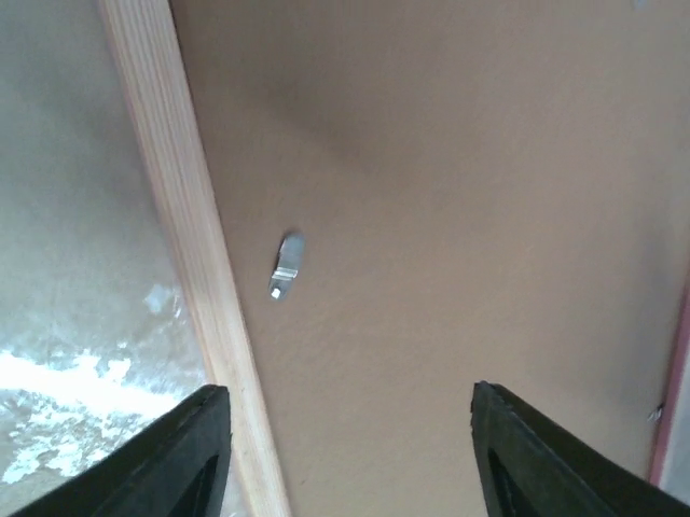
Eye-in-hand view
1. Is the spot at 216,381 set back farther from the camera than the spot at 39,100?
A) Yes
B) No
A
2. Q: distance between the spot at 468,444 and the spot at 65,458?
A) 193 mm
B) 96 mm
A
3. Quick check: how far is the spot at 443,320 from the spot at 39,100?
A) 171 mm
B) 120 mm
A
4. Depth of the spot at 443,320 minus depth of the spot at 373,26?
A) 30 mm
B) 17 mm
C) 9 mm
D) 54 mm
D
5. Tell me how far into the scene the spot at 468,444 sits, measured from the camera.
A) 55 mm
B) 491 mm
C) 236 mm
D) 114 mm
C
